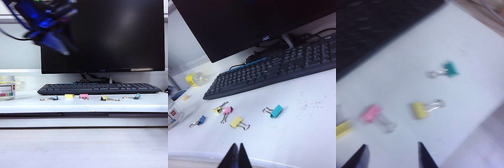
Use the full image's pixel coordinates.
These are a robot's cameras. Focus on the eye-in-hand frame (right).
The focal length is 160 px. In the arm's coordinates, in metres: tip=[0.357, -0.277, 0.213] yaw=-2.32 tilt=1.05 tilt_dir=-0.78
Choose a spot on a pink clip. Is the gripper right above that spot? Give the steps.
Pink clip: at (371, 112)
Going straight down, the gripper lands at: (394, 166)
Gap right in the picture ~ -0.039 m
Gap up in the picture ~ 0.068 m
Picture right, in the arm's axes = (cos(yaw), sin(yaw)) = (cos(-2.32), sin(-2.32)) = (-0.681, -0.732)
Picture up, in the arm's axes = (-sin(yaw), cos(yaw)) = (0.732, -0.681)
Move = gap right * picture right + gap up * picture up = -0.039 * (-0.681, -0.732) + 0.068 * (0.732, -0.681) = (0.076, -0.018) m
Target = tip + move = (0.357, -0.277) + (0.076, -0.018) = (0.433, -0.295) m
Length of the move = sqrt(0.076**2 + (-0.018)**2) = 0.078 m
Lined up (within 0.02 m)? 0.078 >= 0.02, so no
